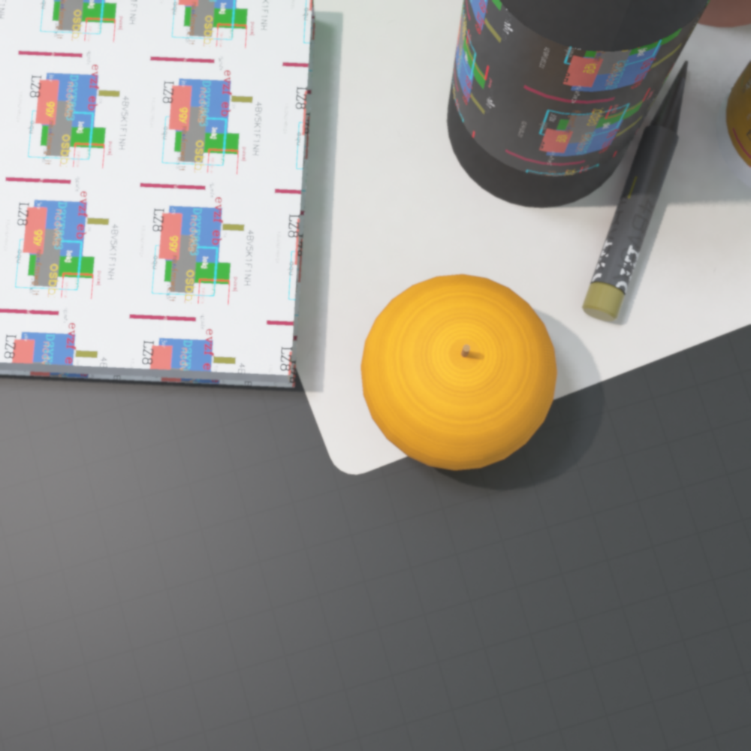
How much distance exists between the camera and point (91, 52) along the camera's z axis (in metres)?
0.512

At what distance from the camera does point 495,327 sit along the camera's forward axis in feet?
1.489

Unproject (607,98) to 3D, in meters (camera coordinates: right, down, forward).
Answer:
(0.075, -0.089, 0.418)

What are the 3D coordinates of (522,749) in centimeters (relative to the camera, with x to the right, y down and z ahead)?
(5.6, 14.2, 49.2)

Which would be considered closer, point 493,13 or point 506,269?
point 493,13

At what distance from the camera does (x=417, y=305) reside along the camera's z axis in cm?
46.2

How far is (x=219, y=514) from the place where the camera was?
19.97 inches

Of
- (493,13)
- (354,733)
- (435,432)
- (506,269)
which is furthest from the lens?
(506,269)

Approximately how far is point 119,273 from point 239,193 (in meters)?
0.055

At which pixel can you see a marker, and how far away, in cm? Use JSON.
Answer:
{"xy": [636, 206], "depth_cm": 51.5}

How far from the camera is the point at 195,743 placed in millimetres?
492

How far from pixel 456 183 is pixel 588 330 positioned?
81mm

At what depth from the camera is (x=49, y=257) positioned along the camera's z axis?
497 mm

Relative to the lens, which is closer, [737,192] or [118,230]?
[118,230]

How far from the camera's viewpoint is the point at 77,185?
50.2cm

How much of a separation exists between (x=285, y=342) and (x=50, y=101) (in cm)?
13.4

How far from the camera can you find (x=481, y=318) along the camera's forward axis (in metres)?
0.455

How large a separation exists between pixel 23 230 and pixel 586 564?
253 millimetres
